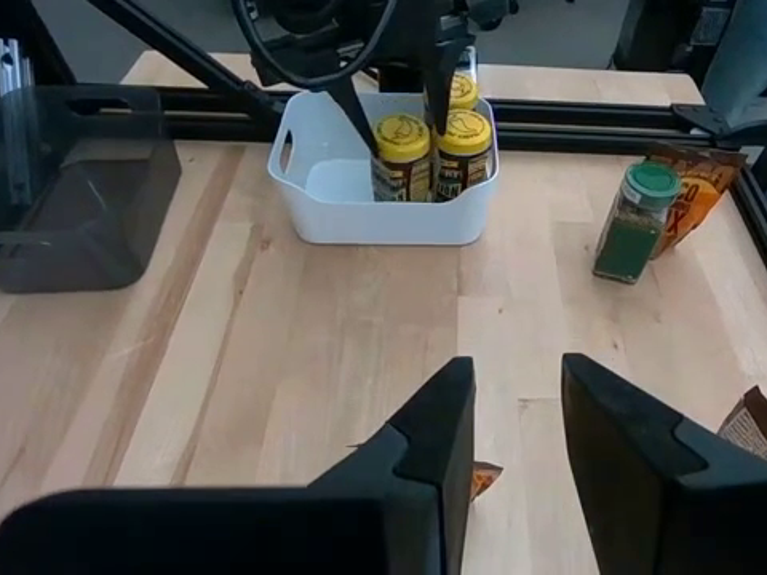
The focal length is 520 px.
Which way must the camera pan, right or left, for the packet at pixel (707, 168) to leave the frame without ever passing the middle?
left

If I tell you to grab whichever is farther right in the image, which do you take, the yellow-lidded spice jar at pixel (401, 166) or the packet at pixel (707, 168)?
the packet

